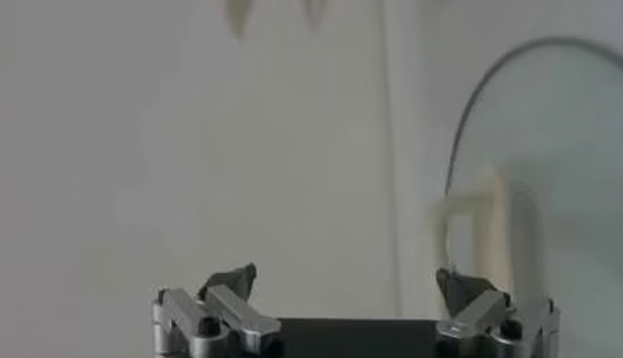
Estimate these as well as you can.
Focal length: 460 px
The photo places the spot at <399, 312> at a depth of 60 cm.
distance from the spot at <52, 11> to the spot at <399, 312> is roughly 59 cm
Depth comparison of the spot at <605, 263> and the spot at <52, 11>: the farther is the spot at <52, 11>.
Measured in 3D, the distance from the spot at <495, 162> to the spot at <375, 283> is 32 cm.
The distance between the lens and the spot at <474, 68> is 35 cm.
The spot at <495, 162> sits 33 cm from the camera.
